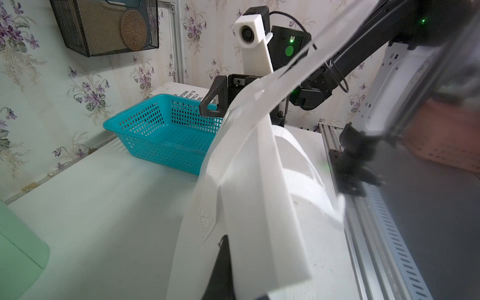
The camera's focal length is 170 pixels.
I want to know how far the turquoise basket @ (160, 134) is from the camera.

599 mm.

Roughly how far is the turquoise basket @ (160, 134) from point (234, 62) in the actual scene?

468 mm.

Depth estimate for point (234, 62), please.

798 mm.

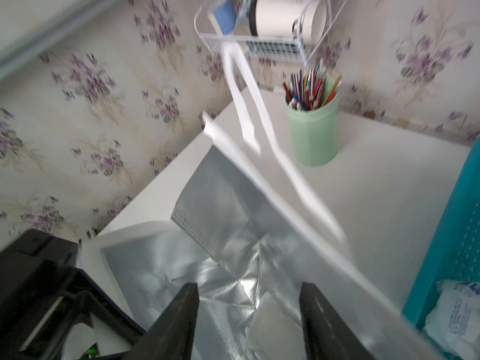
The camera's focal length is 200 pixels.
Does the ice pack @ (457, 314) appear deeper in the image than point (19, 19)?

No.

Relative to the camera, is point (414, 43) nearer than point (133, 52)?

Yes.

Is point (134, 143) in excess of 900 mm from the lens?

No.

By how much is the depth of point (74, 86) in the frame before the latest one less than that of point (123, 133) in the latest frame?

145 mm.

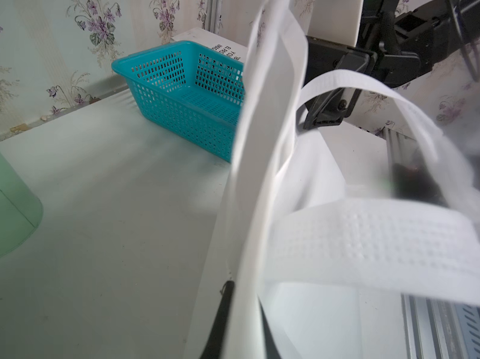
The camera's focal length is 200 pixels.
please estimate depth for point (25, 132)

369 mm.

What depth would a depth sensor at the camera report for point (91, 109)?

447 mm.

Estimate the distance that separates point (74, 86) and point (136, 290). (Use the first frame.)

509 mm.

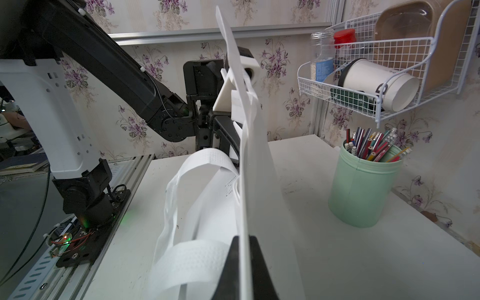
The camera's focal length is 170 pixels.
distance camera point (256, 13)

569 mm.

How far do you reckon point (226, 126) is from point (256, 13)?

534 mm.

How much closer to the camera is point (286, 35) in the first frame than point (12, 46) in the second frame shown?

114 mm.

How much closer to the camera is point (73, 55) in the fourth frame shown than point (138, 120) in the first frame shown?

294 mm.

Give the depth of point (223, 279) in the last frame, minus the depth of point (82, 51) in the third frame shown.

-378 mm.

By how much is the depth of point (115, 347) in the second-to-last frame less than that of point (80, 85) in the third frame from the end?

279 mm.

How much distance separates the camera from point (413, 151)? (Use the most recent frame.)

435 mm.

